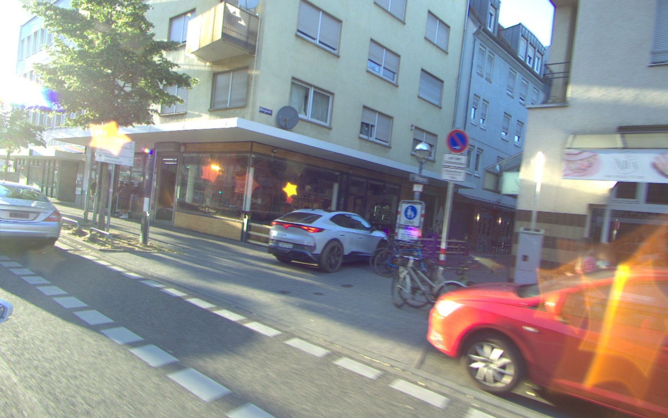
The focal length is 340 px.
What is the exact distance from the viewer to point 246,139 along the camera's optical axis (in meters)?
12.5

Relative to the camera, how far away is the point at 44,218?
23.7ft

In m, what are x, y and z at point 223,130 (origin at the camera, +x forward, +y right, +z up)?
(11.24, -3.67, 2.78)

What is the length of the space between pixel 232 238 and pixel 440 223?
1086cm

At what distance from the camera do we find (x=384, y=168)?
15758 mm

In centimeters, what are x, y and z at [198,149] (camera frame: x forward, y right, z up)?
(1463, -586, 280)

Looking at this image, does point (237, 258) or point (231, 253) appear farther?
point (231, 253)

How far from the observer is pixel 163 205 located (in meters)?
16.9

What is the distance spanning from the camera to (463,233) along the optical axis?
23.7m

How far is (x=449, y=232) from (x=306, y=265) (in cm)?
1526

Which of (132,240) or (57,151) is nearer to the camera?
(132,240)

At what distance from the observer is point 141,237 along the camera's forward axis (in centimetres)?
1047

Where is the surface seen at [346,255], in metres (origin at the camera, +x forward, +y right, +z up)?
(9.50, 0.29, -0.98)

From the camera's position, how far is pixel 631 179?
18.4 feet

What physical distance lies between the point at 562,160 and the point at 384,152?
1056 centimetres

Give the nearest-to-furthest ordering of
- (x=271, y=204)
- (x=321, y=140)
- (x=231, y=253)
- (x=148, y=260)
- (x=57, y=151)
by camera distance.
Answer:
(x=148, y=260) → (x=231, y=253) → (x=321, y=140) → (x=271, y=204) → (x=57, y=151)

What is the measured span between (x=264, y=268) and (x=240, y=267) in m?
0.61

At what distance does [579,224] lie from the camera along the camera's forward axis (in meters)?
7.02

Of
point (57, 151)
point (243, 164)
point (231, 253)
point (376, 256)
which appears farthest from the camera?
point (57, 151)

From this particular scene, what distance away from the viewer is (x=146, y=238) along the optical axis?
1031cm

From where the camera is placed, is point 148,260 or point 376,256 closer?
point 148,260

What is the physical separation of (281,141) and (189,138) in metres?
4.23

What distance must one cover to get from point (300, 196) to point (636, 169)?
16.3m
